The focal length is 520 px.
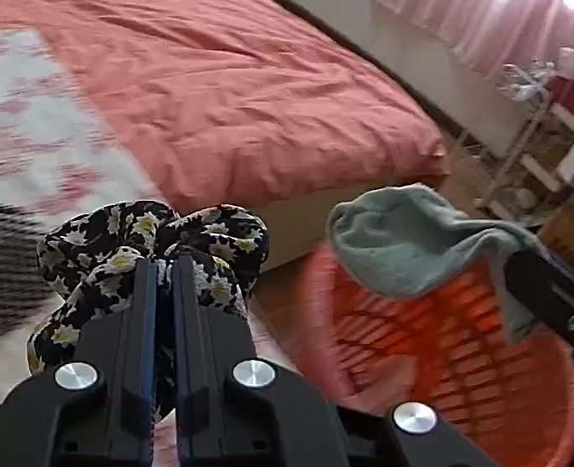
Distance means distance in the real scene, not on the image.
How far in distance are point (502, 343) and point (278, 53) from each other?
99.2cm

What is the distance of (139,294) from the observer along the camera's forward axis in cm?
10.2

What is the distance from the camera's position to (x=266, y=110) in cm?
97.7

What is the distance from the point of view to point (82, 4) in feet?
3.632

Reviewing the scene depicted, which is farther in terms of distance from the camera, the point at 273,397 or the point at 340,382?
the point at 340,382

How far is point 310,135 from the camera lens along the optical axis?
3.258 ft

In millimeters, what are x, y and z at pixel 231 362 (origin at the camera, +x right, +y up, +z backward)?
(-9, -22, -86)

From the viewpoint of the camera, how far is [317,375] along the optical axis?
317 mm

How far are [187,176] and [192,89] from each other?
0.773ft

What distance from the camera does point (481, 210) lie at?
2.120 meters

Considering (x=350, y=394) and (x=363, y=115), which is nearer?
(x=350, y=394)

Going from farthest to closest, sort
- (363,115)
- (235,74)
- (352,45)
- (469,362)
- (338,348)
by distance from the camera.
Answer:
1. (352,45)
2. (363,115)
3. (235,74)
4. (338,348)
5. (469,362)

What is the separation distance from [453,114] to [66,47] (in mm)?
2112

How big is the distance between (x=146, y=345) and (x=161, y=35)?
1168mm

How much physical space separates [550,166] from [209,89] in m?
1.589

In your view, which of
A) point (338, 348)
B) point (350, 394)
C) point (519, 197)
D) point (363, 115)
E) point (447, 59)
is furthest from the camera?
point (447, 59)

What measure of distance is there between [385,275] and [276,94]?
0.908 metres

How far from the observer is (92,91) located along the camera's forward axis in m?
0.831

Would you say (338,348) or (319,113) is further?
(319,113)

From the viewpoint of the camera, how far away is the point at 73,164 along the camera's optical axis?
0.335m

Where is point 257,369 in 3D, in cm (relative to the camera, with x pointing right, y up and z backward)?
(-0.4, -2.2, -8.2)

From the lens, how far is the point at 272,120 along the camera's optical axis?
3.186ft

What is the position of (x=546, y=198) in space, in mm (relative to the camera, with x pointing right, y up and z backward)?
(1118, 100, -2008)
